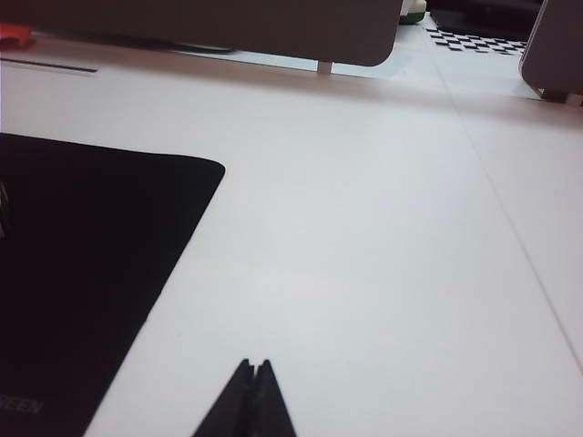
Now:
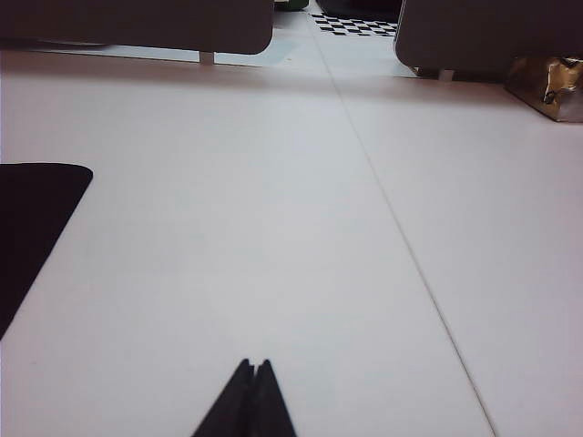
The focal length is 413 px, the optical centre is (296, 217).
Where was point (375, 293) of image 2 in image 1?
[499, 322]
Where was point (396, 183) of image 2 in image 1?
[520, 209]
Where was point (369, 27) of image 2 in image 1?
[487, 44]
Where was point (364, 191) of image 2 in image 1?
[485, 214]
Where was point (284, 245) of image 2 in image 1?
[402, 259]
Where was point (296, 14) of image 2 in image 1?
[410, 27]
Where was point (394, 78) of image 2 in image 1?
[517, 99]
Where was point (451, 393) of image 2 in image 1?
out of view
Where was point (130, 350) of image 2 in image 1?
[260, 337]
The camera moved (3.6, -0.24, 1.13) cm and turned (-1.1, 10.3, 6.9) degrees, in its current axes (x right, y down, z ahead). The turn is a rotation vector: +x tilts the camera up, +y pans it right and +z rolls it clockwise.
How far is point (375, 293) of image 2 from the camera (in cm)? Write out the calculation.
In image 1: (499, 322)
Lens distortion: small
Corrected for the turn = (499, 322) rotated by (1.1, -10.3, -6.9) degrees = (423, 288)
Disparity in x = 423 - 375 = 48 px
Pixels from centre = 423 - 296 = 127 px
Depth = (focal length · move right - pixels from centre · move ahead) / disparity = (413 · 3.6 - 127 · 1.13) / 48 = (1486.8 - 143.51) / 48 = 1343.29 / 48 = 28.0 cm
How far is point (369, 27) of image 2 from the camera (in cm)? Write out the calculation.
In image 1: (487, 44)
Lens distortion: small
Corrected for the turn = (487, 44) rotated by (1.1, -10.3, -6.9) degrees = (383, 29)
Disparity in x = 383 - 369 = 14 px
Pixels from centre = 383 - 296 = 87 px
Depth = (focal length · move right - pixels from centre · move ahead) / disparity = (413 · 3.6 - 87 · 1.13) / 14 = (1486.8 - 98.31) / 14 = 1388.49 / 14 = 99.2 cm
